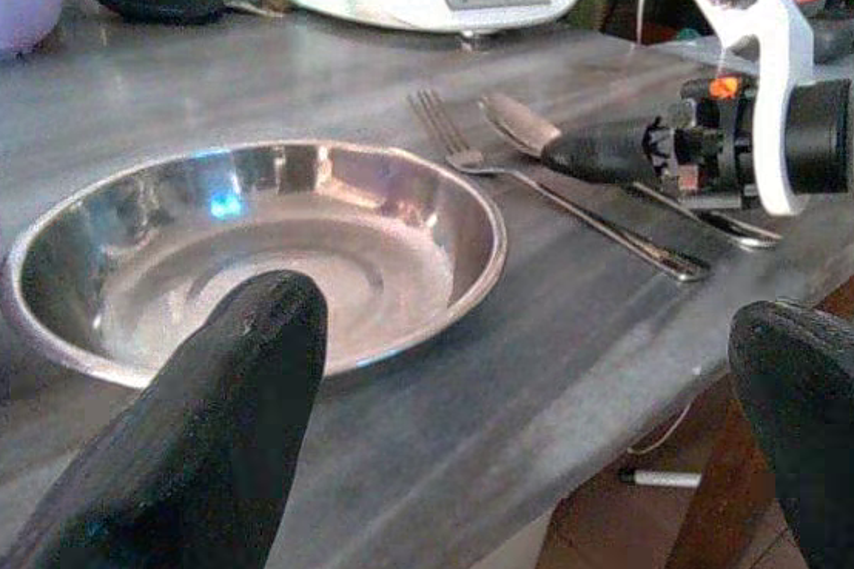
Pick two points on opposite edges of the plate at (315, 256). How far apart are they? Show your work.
Actual size ~ 15.9 cm
Endpoints: (2, 278), (505, 243)
Apparent size = sqrt((505 - 2)**2 + (278 - 243)**2) = 504 px
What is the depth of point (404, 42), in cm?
59.8
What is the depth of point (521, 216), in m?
0.314
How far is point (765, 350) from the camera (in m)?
0.091
